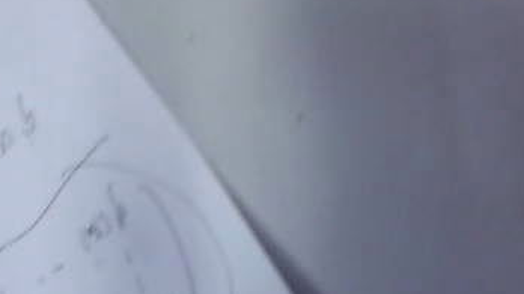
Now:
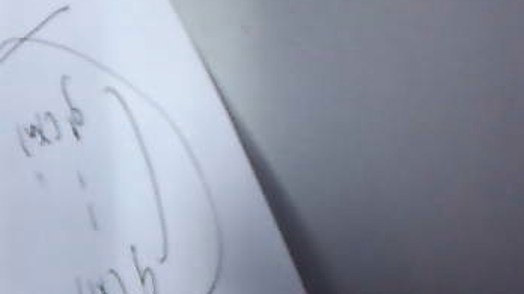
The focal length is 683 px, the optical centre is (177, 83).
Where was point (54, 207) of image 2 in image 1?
[111, 284]
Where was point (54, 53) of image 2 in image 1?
[101, 170]
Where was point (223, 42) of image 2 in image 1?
[211, 138]
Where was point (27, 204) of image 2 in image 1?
[91, 287]
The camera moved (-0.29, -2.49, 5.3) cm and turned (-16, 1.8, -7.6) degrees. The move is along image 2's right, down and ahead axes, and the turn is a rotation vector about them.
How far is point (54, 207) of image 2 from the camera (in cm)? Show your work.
Match in image 1: (111, 284)
Lens distortion: small
Without the rotation = (111, 284) rotated by (16, -1.8, 7.6) degrees = (79, 77)
Parallax in y = 77 - 207 = -130 px
Pixels from centre = 77 - 83 = -6 px
Depth = (focal length × move down - pixels from centre × move ahead) / parallax = (683 × (-2.49) - (-6) × 5.3) / (-130) = (-1700.67 - (-31.8)) / (-130) = -1668.87 / (-130) = 12.8 cm
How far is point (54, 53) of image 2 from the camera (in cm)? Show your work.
Match in image 1: (101, 170)
Lens distortion: small
Without the rotation = (101, 170) rotated by (16, -1.8, 7.6) degrees = (80, -34)
Parallax in y = -34 - 53 = -87 px
Pixels from centre = -34 - 83 = -117 px
Depth = (focal length × move down - pixels from centre × move ahead) / parallax = (683 × (-2.49) - (-117) × 5.3) / (-87) = (-1700.67 - (-620.1)) / (-87) = -1080.57 / (-87) = 12.4 cm
